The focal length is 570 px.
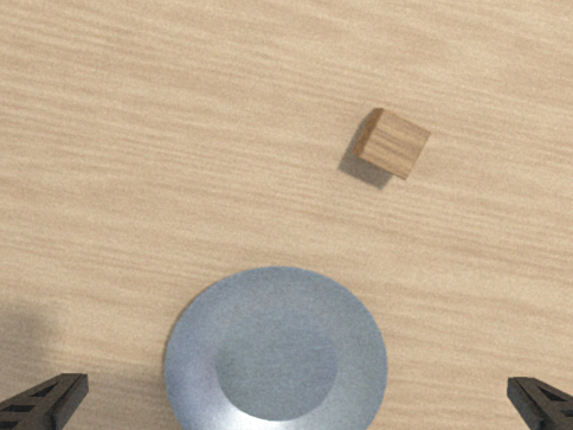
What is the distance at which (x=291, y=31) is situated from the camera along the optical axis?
0.388 metres

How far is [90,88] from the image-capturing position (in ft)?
1.285

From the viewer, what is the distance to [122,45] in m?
0.387

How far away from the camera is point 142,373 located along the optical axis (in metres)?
0.435

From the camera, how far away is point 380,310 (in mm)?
430

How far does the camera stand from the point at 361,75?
0.395 metres

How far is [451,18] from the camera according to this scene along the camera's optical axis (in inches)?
15.29

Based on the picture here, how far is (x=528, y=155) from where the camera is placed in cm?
40.9

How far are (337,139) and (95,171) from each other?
174mm

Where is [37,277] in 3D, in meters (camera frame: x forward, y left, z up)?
(0.418, 0.182, -0.046)

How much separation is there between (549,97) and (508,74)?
35mm

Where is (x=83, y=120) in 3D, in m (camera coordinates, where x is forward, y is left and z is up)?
(0.396, 0.142, 0.066)

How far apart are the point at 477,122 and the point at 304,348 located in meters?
0.210
